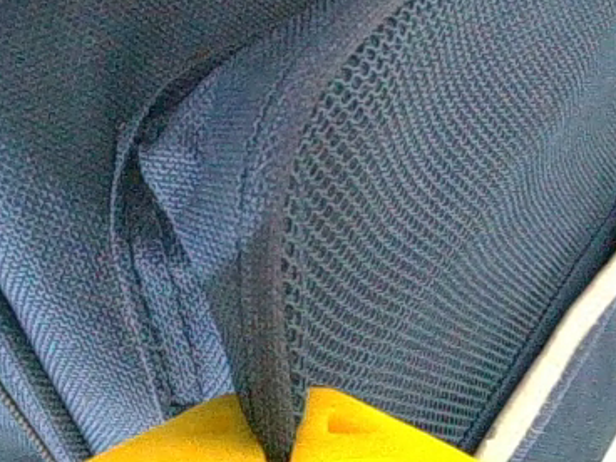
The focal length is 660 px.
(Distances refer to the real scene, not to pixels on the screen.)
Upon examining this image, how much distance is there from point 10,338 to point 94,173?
1.23 inches

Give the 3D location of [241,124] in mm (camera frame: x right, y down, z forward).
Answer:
(-9, -14, 85)

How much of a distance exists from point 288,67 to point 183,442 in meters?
0.048

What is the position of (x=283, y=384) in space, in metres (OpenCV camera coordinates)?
(-0.003, 0.019, 0.083)

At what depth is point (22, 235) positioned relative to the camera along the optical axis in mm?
94

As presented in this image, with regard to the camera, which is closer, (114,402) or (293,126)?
(293,126)

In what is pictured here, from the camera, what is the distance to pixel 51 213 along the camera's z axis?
9.5 centimetres

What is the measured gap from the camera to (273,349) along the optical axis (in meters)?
0.082

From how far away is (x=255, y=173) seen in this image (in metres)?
0.080

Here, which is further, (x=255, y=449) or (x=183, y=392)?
(x=183, y=392)

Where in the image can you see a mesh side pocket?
(472,166)

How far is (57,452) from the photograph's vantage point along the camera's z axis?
0.117 m

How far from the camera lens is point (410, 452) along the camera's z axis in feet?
0.244

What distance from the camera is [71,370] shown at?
0.106m

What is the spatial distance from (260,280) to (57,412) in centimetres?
5.5

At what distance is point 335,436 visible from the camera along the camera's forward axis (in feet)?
0.255

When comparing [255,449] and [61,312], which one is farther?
[61,312]
